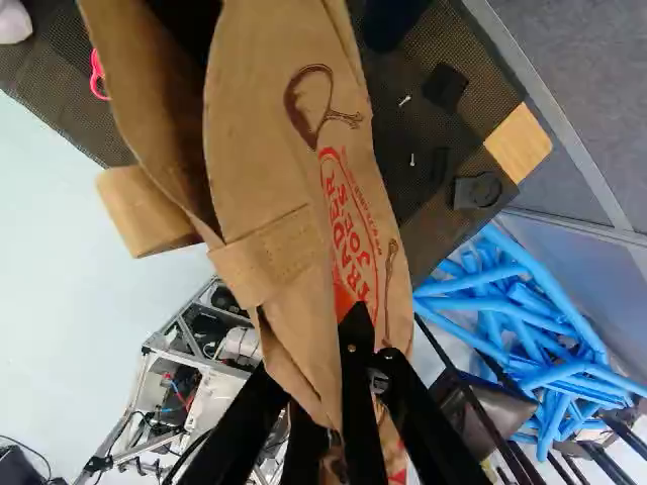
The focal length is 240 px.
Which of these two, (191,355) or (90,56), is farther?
(191,355)

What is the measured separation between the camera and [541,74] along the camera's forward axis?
397 millimetres

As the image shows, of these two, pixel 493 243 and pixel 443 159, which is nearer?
pixel 443 159

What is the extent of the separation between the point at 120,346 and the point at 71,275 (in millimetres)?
433

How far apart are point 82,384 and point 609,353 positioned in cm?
281.5

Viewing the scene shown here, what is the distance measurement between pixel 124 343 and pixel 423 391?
1688 millimetres

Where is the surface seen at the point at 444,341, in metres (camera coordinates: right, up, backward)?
(0.638, -0.520, -1.398)

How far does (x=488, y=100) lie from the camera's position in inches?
17.19

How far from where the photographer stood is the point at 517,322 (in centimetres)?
119.7

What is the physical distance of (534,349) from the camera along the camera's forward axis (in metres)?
1.215

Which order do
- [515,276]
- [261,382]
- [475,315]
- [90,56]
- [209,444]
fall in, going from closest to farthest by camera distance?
[209,444] < [261,382] < [90,56] < [515,276] < [475,315]

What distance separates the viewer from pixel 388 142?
1.479ft

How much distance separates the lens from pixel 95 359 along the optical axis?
1.283 metres

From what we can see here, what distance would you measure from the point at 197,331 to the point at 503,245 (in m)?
1.251

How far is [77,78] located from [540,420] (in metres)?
2.232

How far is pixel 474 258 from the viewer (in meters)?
1.128

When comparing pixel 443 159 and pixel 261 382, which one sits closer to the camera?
pixel 261 382

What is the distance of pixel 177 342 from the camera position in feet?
2.546

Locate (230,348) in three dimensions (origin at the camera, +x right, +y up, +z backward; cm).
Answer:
(-35.0, -32.9, -81.8)

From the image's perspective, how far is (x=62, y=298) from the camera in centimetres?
116.5

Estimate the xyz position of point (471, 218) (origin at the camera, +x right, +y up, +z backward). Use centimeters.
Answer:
(28.8, 6.8, -50.7)

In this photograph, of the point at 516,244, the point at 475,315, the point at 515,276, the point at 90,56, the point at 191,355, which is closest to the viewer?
the point at 90,56

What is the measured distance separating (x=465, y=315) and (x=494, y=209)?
103.2 centimetres
